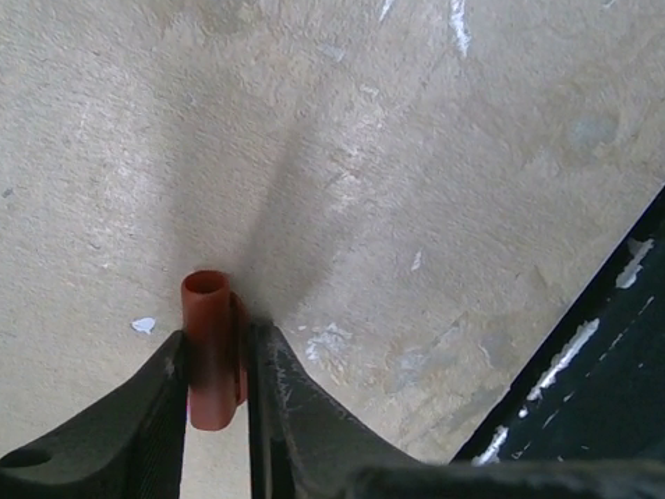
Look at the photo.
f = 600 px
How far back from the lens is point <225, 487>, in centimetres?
17.8 centimetres, roughly.

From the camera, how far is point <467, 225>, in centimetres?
Around 13.9 centimetres.

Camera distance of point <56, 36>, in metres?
0.107 metres.

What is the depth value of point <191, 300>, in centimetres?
Depth: 13.2 centimetres.

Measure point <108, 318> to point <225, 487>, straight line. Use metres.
They're about 0.070 metres apart.

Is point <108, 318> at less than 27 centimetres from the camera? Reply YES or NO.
YES

